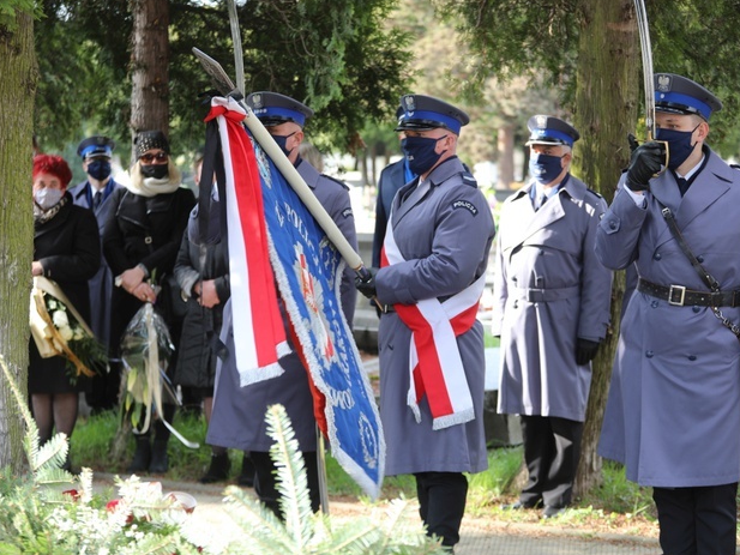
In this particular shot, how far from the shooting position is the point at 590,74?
13.2 m

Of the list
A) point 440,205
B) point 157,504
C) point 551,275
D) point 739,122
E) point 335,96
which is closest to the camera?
point 157,504

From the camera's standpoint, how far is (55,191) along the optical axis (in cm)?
1454

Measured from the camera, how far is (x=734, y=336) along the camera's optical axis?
369 inches

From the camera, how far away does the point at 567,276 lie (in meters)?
13.0

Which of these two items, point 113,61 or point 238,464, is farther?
point 113,61

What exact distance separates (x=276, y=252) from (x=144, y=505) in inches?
79.5

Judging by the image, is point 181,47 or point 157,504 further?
point 181,47

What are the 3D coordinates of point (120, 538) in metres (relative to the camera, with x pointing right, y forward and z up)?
(-0.56, 5.50, -0.59)

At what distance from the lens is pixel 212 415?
408 inches

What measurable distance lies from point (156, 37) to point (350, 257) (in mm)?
7877

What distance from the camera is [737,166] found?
963 cm

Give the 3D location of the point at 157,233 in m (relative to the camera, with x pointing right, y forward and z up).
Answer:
(-1.31, 15.05, 0.27)

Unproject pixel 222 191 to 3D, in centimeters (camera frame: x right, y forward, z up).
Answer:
(-46, 761, 27)

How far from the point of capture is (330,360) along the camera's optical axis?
805 centimetres

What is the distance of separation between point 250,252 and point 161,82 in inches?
366

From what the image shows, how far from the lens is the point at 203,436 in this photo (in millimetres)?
15917

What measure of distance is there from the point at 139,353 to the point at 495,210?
95.4 ft

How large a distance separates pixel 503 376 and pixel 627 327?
3.53 m

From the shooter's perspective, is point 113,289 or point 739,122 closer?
point 113,289

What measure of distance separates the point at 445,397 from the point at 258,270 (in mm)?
2413

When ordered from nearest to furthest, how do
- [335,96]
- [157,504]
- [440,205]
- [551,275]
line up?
[157,504], [440,205], [551,275], [335,96]

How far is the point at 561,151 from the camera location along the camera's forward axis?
13.0 metres
